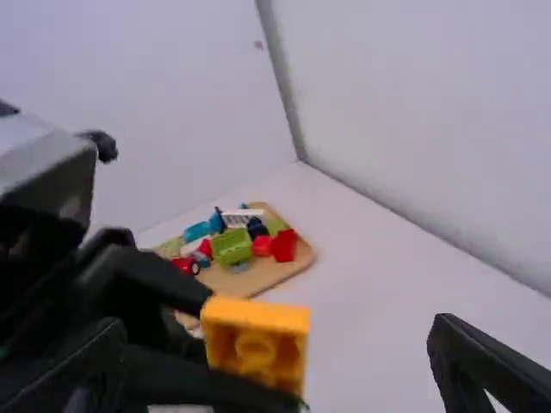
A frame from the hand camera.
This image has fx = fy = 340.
Input: How far does the block lie from the point of view of this shot?
[1] 50.7 cm [2] 4.8 cm [3] 23.2 cm [4] 10.6 cm
Output: 4
Input: In image space from the wrist cam, does the gripper go up or down toward the block?
[1] down [2] up
Output: 1
Input: Sideways distance, fingertips to the block? Use cm.
Output: Left: 0.7 cm
